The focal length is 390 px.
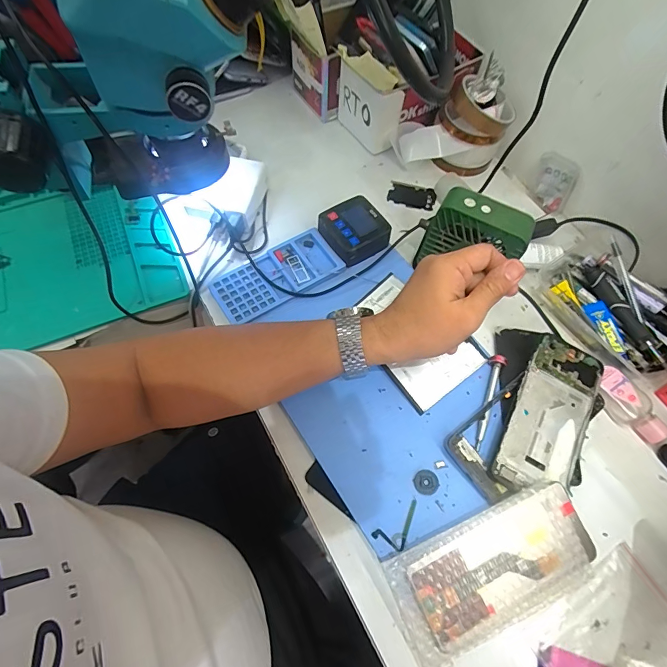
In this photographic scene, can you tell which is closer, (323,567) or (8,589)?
(8,589)

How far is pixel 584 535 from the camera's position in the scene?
35.1 cm

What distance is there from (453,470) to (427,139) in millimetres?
420

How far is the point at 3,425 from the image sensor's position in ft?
0.800

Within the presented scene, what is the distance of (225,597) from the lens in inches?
14.10

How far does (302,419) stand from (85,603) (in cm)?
20.9

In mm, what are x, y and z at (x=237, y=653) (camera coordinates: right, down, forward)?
(-82, 274, 337)

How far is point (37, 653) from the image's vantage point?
0.632ft

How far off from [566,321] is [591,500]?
0.195 m

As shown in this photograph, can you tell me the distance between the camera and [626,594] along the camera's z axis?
34.5 centimetres

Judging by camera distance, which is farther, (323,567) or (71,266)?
(323,567)

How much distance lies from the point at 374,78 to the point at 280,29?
206 mm

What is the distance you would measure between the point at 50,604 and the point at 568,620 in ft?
1.267

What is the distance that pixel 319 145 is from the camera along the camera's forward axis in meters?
0.588

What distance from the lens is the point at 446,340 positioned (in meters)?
0.327

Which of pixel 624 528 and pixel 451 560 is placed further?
pixel 624 528

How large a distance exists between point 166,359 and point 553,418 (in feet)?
1.235

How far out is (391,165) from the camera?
1.833 ft

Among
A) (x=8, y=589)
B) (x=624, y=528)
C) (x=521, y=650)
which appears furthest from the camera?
(x=624, y=528)

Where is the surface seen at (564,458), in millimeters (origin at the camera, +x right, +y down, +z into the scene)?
(223, 120, 379)

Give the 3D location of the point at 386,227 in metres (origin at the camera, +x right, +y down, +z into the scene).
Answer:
(0.063, -0.126, 0.467)

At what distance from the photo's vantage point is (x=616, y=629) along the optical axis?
0.334 metres

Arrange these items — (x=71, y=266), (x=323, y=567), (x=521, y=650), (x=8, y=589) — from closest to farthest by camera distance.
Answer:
(x=8, y=589), (x=521, y=650), (x=71, y=266), (x=323, y=567)
